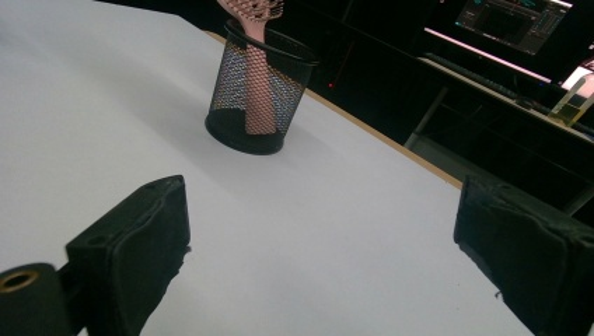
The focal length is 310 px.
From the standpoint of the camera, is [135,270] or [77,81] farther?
[77,81]

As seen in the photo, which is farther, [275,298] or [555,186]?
[555,186]

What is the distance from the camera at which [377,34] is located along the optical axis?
158.5 cm

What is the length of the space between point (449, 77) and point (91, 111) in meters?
1.08

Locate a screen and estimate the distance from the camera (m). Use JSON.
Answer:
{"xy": [514, 24], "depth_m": 1.311}

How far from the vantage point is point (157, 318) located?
0.14 m

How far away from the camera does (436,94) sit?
1.54 metres

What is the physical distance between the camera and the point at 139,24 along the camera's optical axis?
481 millimetres

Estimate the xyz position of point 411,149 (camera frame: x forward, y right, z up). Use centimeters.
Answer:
(169.4, 63.9, 10.5)

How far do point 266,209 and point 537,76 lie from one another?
5.170ft

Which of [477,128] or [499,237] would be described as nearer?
[499,237]

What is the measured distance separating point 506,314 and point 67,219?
0.31 meters

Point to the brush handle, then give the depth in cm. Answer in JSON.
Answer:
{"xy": [258, 84], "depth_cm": 25.6}

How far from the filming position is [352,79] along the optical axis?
179.9 centimetres

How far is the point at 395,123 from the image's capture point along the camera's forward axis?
1.69 m

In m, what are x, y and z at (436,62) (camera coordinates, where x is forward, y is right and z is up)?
(1.351, 0.624, 0.471)

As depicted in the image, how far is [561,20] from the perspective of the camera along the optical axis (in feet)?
4.04

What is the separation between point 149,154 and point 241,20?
14.3 cm

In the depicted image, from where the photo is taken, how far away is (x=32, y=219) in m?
0.16
